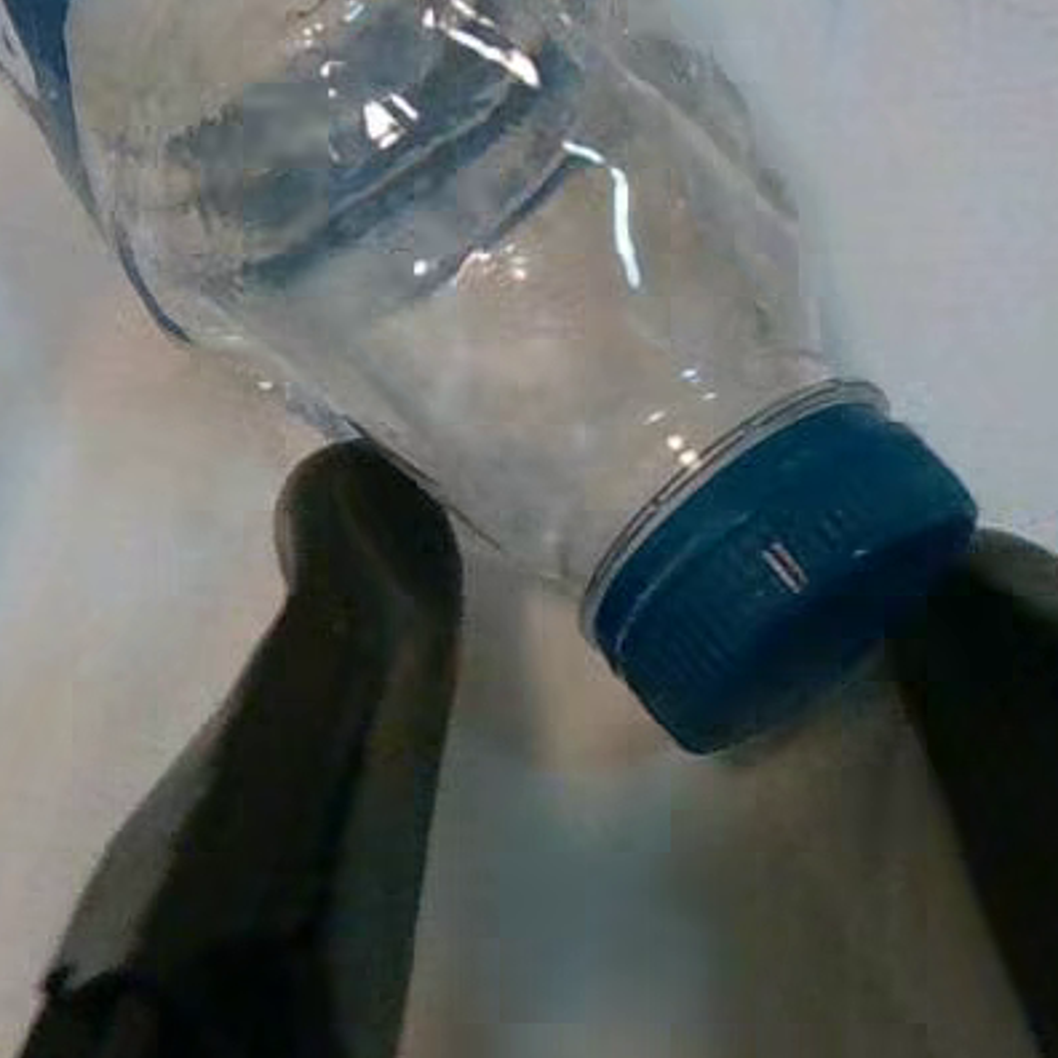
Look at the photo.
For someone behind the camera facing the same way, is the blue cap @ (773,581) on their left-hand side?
no
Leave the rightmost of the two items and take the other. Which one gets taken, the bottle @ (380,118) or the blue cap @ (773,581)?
the bottle
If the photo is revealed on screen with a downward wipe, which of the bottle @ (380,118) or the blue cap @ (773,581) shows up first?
the bottle
